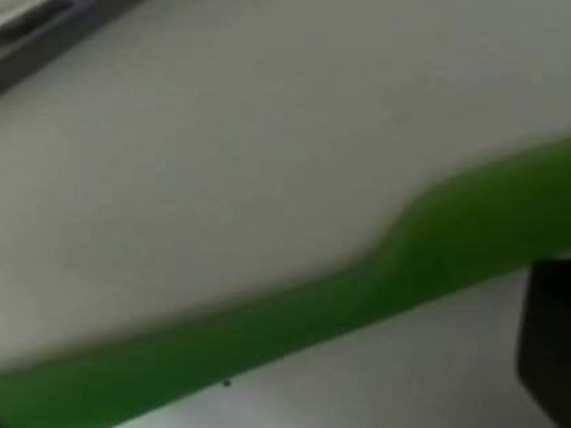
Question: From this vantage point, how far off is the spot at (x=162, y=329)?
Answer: about 18.4 cm

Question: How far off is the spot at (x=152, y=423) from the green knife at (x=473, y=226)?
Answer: about 7.8 cm

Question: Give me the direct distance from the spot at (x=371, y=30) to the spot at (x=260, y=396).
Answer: about 8.3 cm

